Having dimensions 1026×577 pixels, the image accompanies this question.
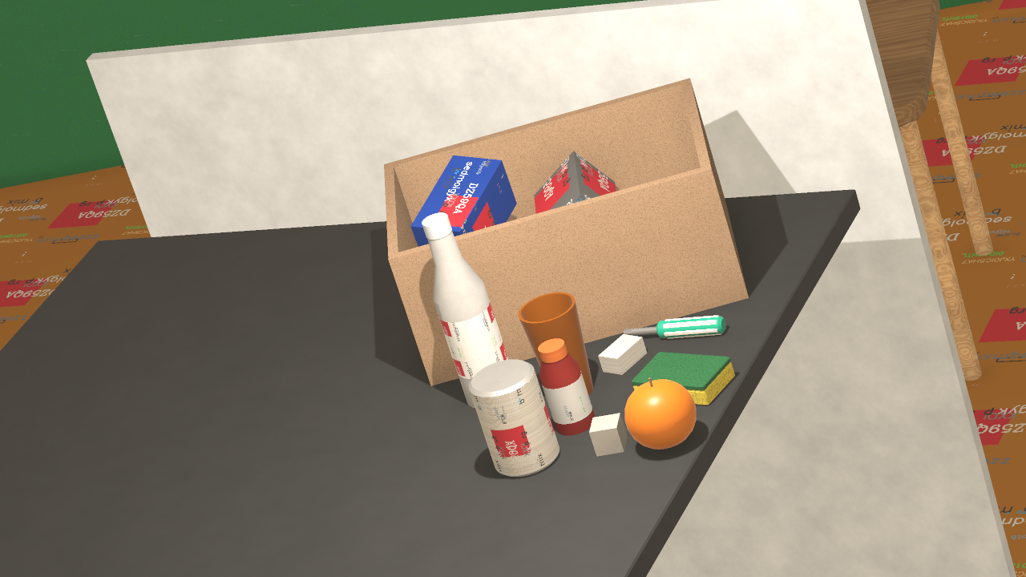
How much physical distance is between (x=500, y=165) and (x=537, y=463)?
1.405 feet

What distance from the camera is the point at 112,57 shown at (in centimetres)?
489.8

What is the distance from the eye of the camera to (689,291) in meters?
4.238

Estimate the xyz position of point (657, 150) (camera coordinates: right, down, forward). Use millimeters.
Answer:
(173, -165, 4430)

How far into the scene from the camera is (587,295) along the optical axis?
13.891ft

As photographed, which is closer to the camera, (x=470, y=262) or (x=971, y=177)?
(x=470, y=262)

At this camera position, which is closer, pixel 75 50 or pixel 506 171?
pixel 506 171

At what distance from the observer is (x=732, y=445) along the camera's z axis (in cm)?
485.3

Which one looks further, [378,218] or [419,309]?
[378,218]

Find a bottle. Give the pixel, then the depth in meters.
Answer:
(462, 305), 4.130 meters

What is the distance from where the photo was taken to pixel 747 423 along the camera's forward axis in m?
4.825

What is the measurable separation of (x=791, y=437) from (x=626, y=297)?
2.112 ft

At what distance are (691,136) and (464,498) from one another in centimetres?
63.1

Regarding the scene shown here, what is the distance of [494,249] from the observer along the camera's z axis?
420.2cm

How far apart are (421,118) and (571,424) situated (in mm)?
800

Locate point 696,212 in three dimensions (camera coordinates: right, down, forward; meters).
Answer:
(0.207, -0.086, 4.194)

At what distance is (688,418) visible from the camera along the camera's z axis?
156.20 inches

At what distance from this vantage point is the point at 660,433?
3.960 metres
